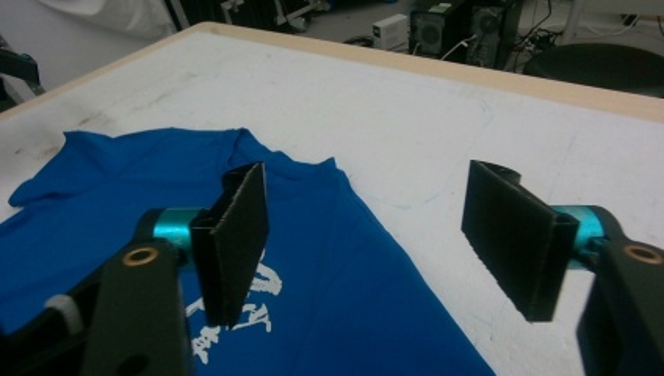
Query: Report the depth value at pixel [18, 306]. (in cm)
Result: 25.3 cm
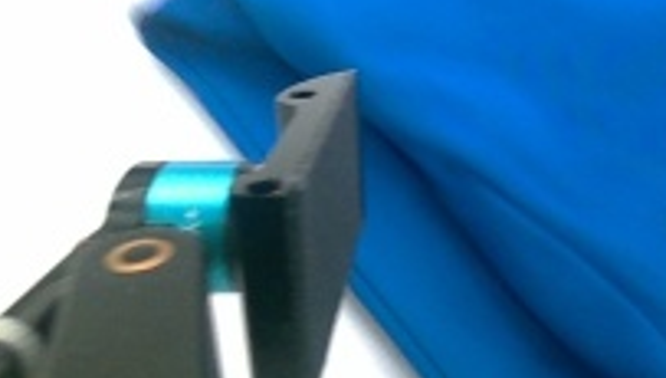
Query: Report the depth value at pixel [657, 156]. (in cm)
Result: 17.8 cm
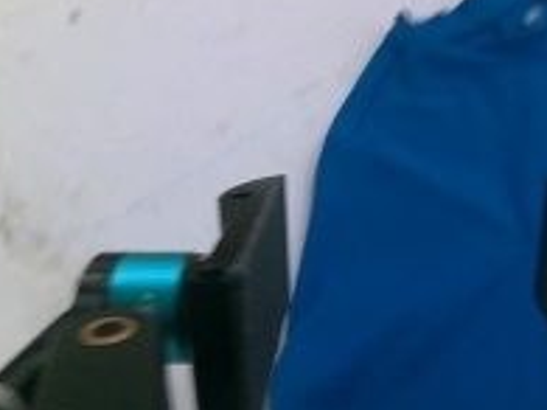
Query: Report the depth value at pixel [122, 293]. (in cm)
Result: 8.6 cm
